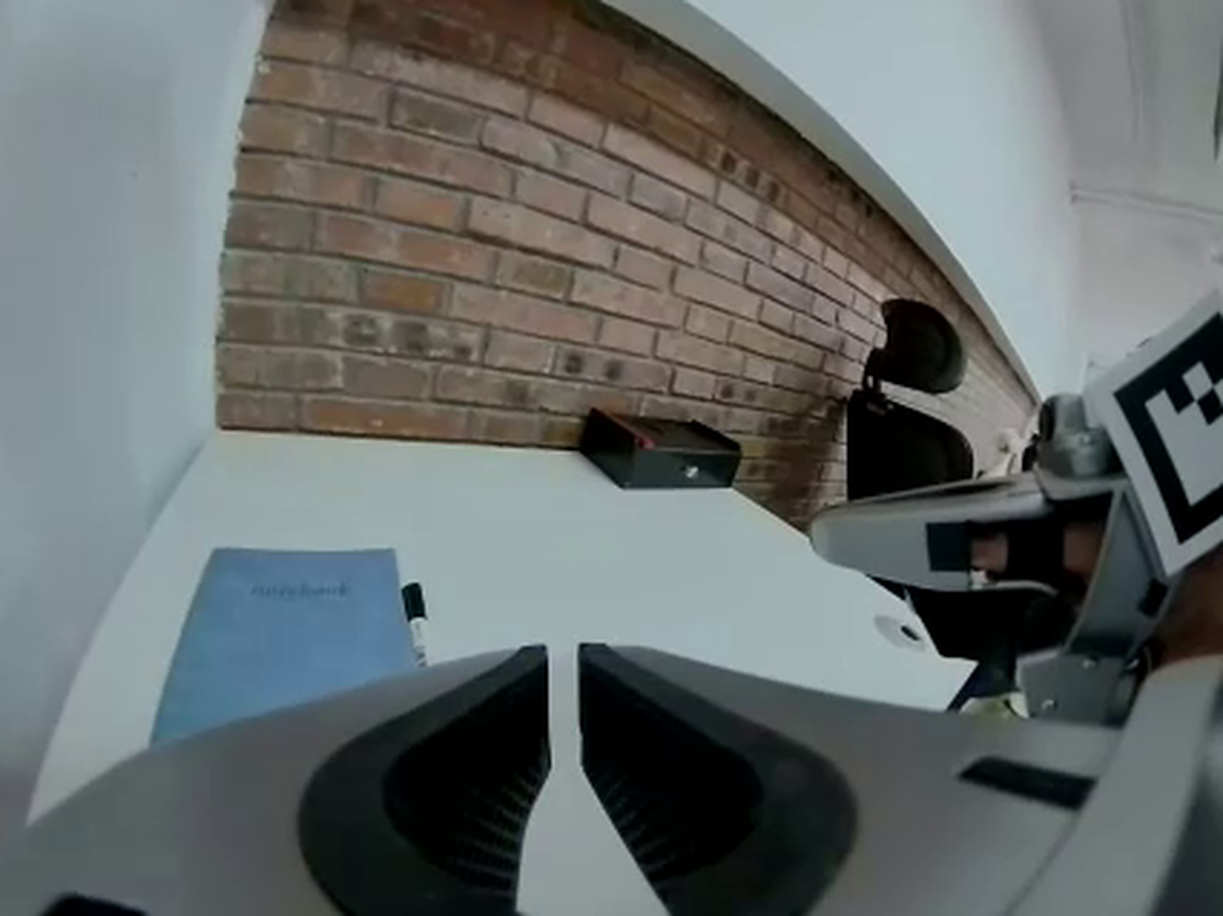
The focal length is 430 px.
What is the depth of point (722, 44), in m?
0.475
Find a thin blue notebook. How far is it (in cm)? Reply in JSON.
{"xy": [282, 630], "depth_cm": 23.9}
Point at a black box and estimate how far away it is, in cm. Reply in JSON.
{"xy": [641, 452], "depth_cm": 61.4}
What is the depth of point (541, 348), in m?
0.655
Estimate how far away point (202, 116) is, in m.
0.304
